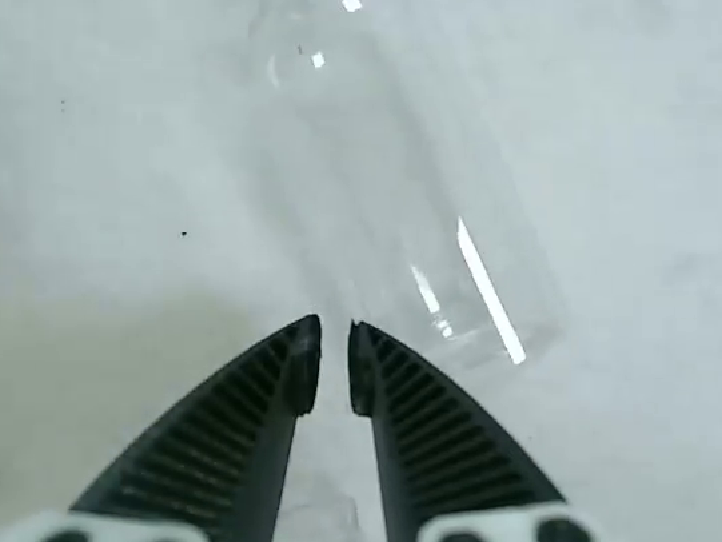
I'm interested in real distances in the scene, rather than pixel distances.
the spot at pixel (303, 511) / the spot at pixel (690, 86) distance: 15.9 centimetres
the spot at pixel (671, 507) to the spot at pixel (243, 164) straight line: 15.3 centimetres
the spot at pixel (690, 86) depth value: 16.6 centimetres
